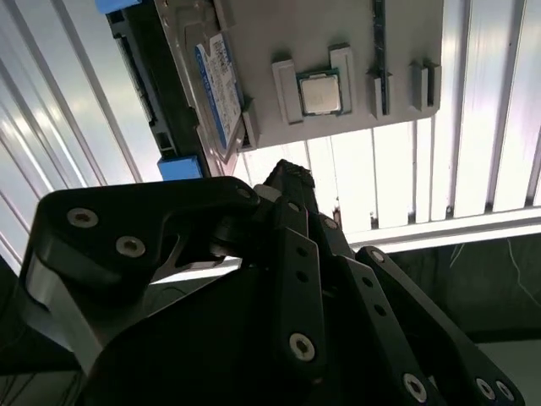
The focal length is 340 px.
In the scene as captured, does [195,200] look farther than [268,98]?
No

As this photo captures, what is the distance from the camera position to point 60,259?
0.068 meters

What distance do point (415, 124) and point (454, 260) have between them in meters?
1.240

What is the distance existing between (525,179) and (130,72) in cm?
37.3

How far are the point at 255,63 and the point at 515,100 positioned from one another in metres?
0.232

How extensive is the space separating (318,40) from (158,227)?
24.0cm

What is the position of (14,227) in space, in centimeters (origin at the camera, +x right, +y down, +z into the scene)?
(-30.3, 3.3, 39.4)

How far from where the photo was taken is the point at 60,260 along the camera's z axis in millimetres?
69

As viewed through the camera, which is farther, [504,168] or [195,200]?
[504,168]

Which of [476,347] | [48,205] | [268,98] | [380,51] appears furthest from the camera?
[268,98]

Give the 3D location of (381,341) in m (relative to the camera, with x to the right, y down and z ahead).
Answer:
(0.025, 0.032, 0.075)

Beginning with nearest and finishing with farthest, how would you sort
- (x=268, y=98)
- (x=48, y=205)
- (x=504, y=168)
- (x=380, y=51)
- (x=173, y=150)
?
(x=48, y=205) < (x=173, y=150) < (x=380, y=51) < (x=268, y=98) < (x=504, y=168)

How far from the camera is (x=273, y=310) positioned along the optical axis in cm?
7.2

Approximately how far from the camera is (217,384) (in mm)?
60

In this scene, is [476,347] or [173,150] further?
[173,150]

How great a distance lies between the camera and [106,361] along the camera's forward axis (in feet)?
0.185

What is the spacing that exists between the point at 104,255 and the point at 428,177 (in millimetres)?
336

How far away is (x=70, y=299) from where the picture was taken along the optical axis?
0.068 metres

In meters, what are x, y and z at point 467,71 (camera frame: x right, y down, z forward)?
(0.170, -0.111, 0.284)

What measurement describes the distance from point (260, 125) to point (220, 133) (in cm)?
12.0

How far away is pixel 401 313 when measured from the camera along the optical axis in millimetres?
105

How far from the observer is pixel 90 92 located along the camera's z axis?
30.8 cm

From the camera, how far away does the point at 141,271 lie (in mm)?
71
